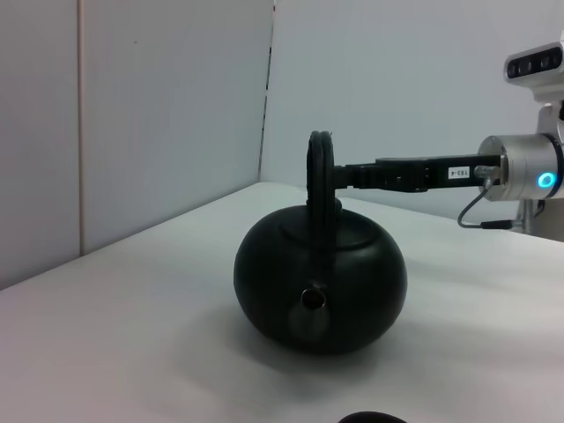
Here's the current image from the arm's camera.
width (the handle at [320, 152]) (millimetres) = 19
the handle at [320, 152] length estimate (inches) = 3
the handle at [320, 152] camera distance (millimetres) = 371
